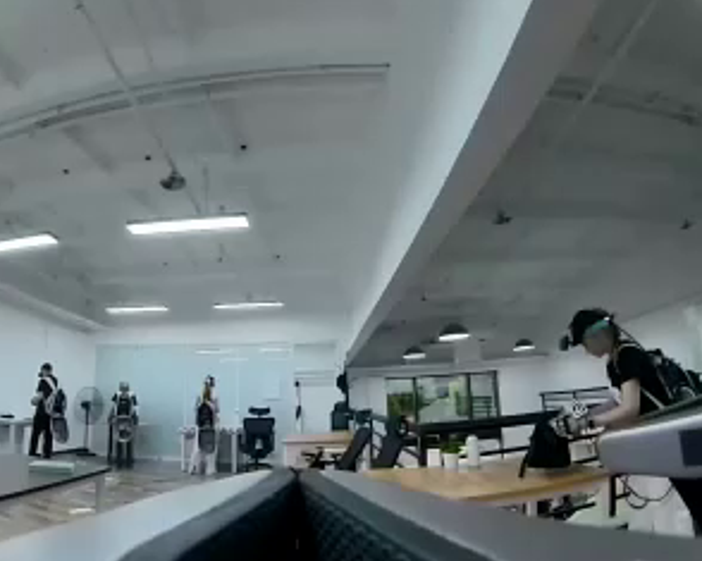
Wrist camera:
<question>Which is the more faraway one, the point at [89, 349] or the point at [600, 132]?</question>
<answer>the point at [89, 349]</answer>
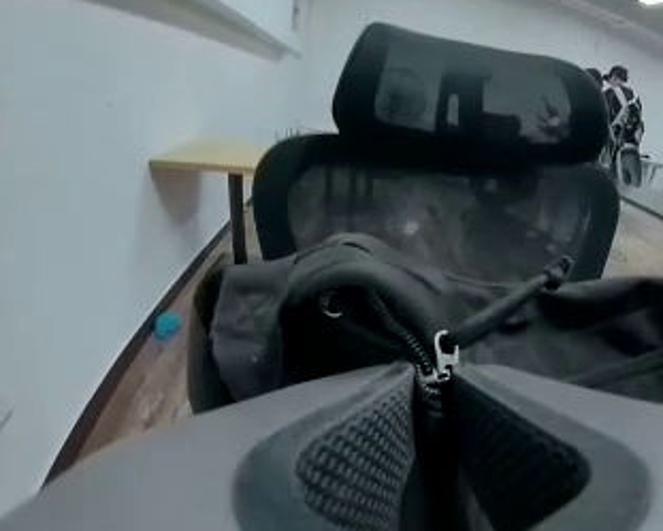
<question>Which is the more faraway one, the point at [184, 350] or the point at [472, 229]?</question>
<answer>the point at [184, 350]</answer>
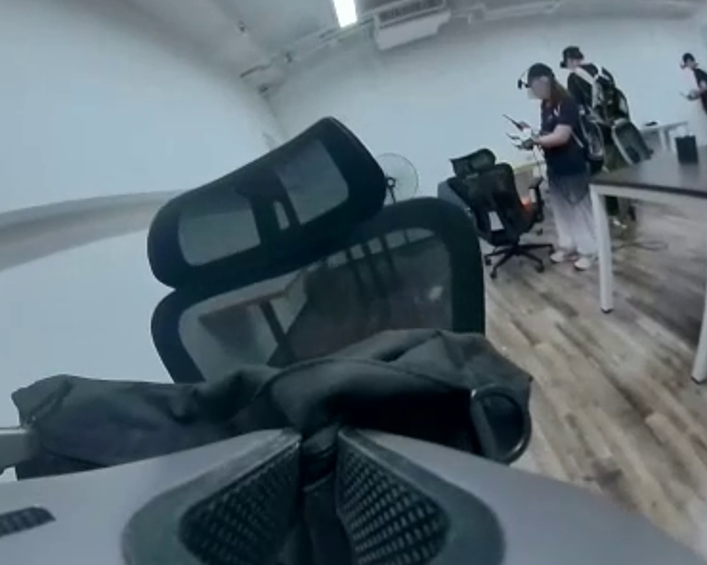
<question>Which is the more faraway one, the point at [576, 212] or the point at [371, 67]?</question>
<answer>the point at [371, 67]</answer>
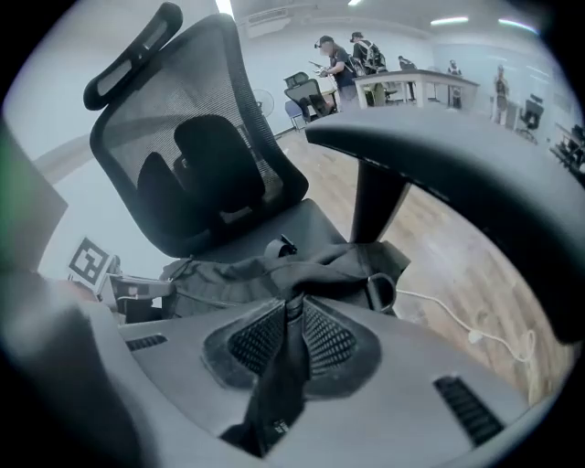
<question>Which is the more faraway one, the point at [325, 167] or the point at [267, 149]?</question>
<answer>the point at [325, 167]</answer>
